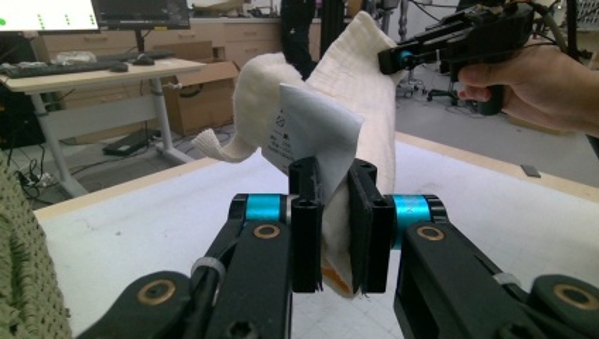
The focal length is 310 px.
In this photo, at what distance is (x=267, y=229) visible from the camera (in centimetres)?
7.1

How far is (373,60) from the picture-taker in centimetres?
31.1

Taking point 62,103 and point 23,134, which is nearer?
point 62,103

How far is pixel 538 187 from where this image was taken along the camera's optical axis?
1.536ft

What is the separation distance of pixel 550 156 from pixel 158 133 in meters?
2.87

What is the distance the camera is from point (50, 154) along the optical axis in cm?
206.4

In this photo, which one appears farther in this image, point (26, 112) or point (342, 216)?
point (26, 112)

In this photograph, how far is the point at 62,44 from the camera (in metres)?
1.82

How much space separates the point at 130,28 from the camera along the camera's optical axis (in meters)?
1.53

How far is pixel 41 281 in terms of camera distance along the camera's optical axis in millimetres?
227

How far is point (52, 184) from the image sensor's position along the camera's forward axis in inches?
67.82

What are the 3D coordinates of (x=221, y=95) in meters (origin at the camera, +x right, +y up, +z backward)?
(-0.631, 0.597, -2.498)

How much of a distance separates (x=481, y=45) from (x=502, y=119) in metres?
3.31

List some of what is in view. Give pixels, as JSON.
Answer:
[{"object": "white care label", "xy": [311, 139]}, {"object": "cloth", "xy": [353, 91]}]

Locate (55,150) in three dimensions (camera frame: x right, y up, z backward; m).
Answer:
(-1.233, 0.091, -1.541)

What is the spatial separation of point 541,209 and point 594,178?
2176mm

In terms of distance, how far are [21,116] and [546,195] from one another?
2803 mm

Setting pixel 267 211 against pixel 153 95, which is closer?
pixel 267 211
